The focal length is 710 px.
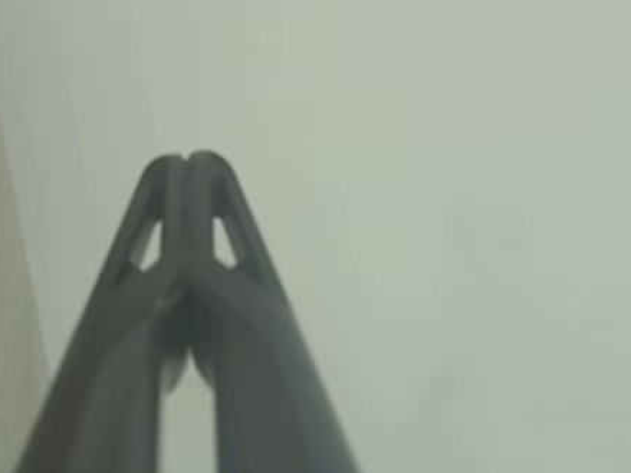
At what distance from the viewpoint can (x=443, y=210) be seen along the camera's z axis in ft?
2.663

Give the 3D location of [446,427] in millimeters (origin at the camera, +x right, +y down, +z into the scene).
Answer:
(177, 262, 1062)

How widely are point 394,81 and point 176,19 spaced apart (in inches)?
8.79

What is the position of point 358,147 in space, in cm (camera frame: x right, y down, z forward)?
(4.4, -9.4, 74.0)

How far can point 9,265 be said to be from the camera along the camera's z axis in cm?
43.2

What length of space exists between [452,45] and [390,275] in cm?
30.3

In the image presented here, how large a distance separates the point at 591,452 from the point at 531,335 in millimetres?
214

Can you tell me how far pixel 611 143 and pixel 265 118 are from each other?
366 mm

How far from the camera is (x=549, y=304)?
0.929 metres

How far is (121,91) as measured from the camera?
658 mm

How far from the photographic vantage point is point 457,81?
0.703 meters

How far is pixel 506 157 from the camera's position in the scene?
2.530ft

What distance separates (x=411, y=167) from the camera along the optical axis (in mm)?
768

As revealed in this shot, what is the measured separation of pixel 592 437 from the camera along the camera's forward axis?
1.045 meters

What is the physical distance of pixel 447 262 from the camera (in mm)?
867

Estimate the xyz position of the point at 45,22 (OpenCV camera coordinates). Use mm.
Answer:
(-248, -195, 599)
